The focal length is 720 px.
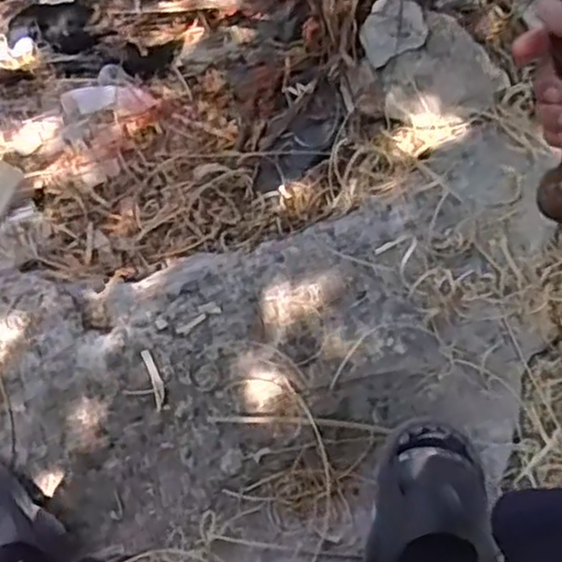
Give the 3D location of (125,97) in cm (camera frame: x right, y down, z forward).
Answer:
(-30.0, -35.1, 137.0)

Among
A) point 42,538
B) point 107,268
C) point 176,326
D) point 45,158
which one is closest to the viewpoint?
point 42,538

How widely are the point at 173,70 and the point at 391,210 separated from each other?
26.92 inches

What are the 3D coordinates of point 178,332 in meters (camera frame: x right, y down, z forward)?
(-0.137, 0.069, 0.949)

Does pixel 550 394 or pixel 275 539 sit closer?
pixel 275 539

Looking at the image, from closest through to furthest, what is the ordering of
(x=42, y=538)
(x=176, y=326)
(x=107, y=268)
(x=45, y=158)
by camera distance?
(x=42, y=538)
(x=176, y=326)
(x=107, y=268)
(x=45, y=158)

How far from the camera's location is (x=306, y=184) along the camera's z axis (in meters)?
1.233

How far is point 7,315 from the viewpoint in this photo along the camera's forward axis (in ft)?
3.208

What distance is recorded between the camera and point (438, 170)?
44.05 inches

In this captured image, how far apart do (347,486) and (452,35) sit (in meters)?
0.757

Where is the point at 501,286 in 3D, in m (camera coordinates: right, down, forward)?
(0.309, 0.008, 1.006)

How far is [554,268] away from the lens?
1.047 metres

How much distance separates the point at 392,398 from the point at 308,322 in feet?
0.499

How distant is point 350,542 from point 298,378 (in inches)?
8.37

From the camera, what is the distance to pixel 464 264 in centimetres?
101.7

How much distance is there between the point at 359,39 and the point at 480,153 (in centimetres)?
28.4

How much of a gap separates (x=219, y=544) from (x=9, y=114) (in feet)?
3.200

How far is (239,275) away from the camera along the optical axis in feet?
3.246

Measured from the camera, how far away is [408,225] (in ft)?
3.403

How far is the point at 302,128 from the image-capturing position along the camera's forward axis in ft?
4.284

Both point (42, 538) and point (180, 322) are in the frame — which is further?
point (180, 322)

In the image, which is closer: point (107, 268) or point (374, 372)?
point (374, 372)

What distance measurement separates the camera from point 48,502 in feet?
2.914
